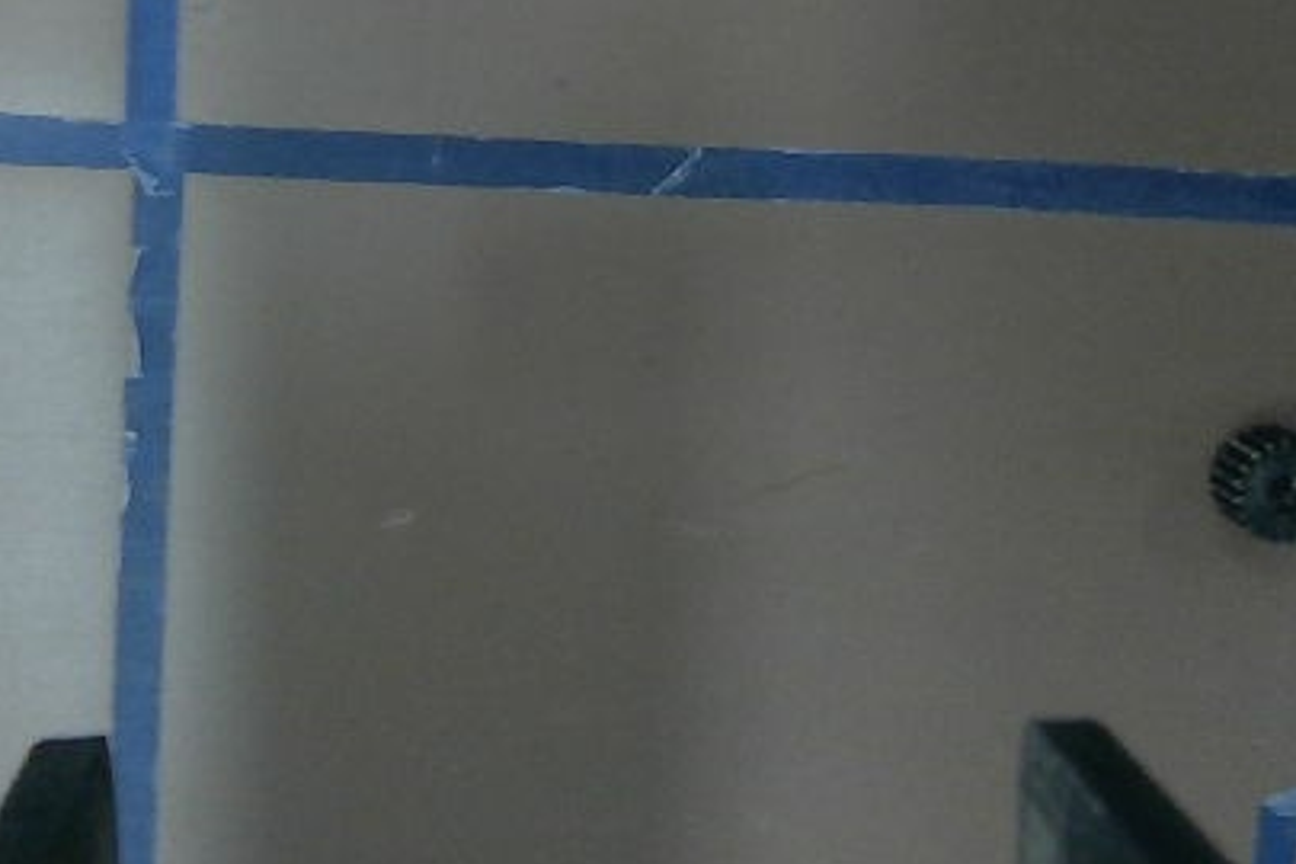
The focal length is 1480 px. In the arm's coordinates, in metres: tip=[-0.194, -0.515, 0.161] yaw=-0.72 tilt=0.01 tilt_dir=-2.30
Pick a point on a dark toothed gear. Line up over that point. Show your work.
Dark toothed gear: pixel (1275, 481)
Spot straight below the gripper: (507, 429)
Error right in the picture ≈ 0.153 m
Error up in the picture ≈ -0.014 m
Picture right, in the arm's axes = (cos(yaw), sin(yaw)) = (cos(-0.72), sin(-0.72)) = (0.752, -0.659)
Picture up, in the arm's axes = (-sin(yaw), cos(yaw)) = (0.659, 0.752)
Move = error right * picture right + error up * picture up = 0.153 * (0.752, -0.659) + (-0.014) * (0.659, 0.752) = (0.106, -0.111) m
New position = tip + move = (-0.194, -0.515) + (0.106, -0.111) = (-0.088, -0.626) m
Distance to move = sqrt(0.106^2 + (-0.111)^2) = 0.153 m
Lined up before moving (within 0.02 m)? 0.153 >= 0.02, so no
